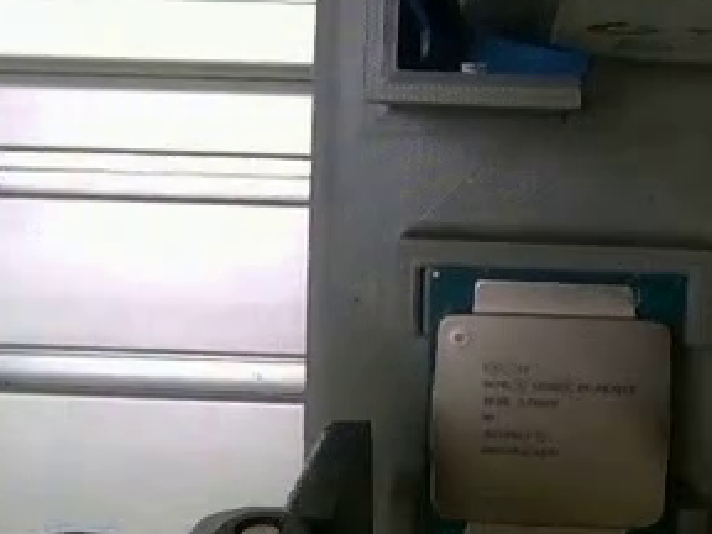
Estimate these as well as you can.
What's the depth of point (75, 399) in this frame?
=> About 20.7cm.
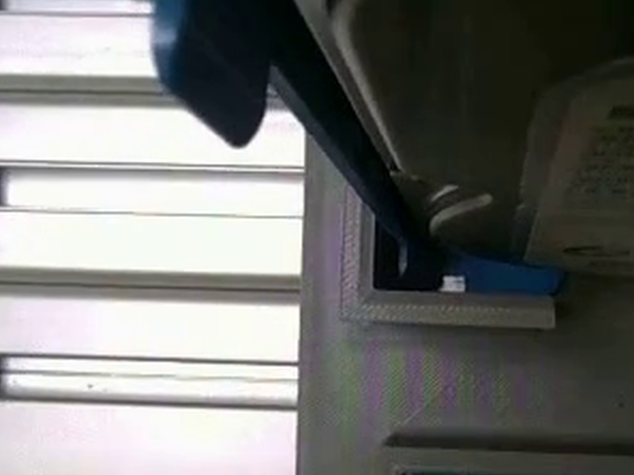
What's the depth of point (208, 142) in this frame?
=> About 18.3cm.
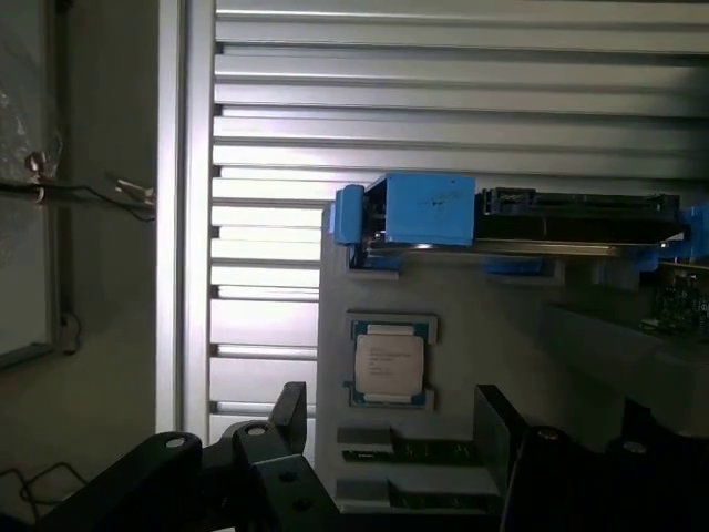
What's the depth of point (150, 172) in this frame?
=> About 110.5cm.
